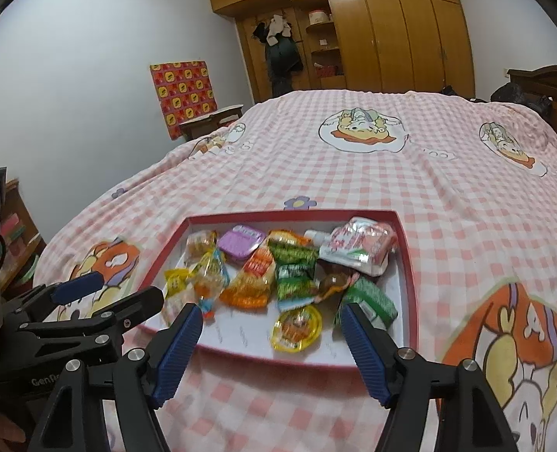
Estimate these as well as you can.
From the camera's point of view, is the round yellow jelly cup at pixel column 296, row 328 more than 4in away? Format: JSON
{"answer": true}
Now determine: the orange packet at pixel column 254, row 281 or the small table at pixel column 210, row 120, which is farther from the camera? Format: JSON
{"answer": "small table"}
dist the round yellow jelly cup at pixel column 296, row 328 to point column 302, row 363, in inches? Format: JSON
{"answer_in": 1.5}
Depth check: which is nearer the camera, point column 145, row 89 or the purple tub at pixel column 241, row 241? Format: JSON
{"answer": "purple tub at pixel column 241, row 241"}
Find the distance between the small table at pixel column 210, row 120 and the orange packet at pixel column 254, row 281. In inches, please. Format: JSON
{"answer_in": 83.8}
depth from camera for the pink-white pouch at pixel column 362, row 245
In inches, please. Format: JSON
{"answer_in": 8.5}
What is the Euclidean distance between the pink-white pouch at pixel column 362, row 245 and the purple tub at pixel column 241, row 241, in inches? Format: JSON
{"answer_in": 5.4}
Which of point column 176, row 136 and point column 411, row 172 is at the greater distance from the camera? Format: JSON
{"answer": "point column 176, row 136"}
